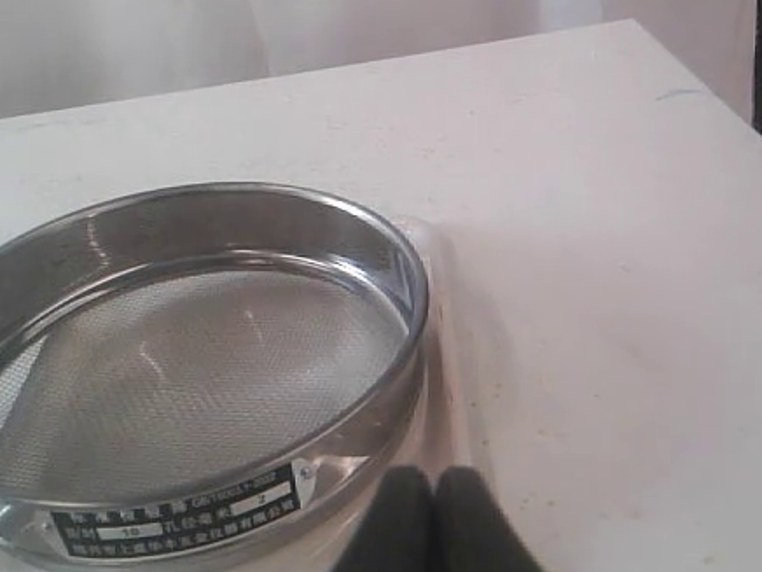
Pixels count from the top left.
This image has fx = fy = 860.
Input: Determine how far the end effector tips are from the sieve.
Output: Roughly 29.8 cm
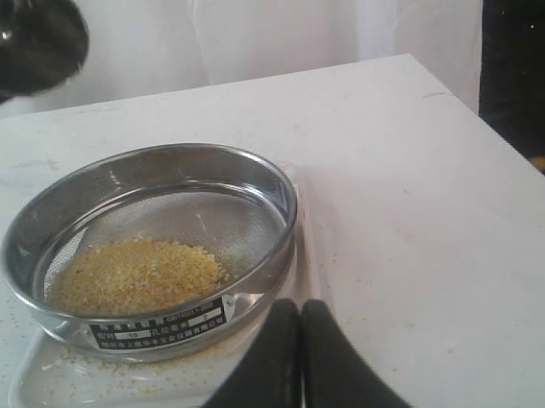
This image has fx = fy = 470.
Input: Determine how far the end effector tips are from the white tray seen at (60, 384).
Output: Roughly 24.8 cm
